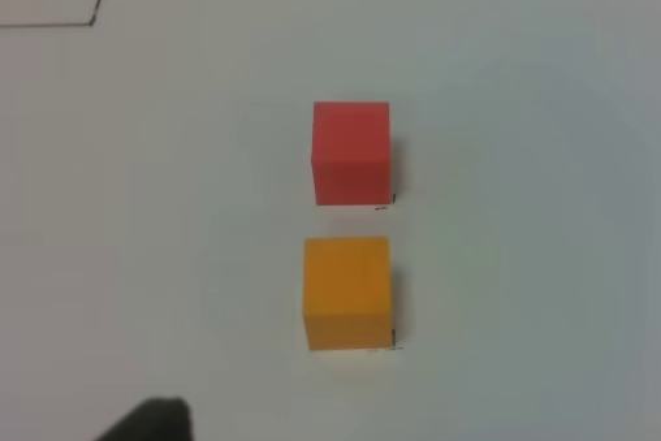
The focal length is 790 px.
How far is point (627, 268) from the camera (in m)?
0.423
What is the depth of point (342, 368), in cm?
38.4
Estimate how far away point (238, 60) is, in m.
0.503
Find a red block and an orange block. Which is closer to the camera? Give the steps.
Red block: at (351, 130), depth ≈ 41.9 cm
Orange block: at (348, 306), depth ≈ 36.0 cm
Compare the depths: 36.0 < 41.9
Closer: orange block
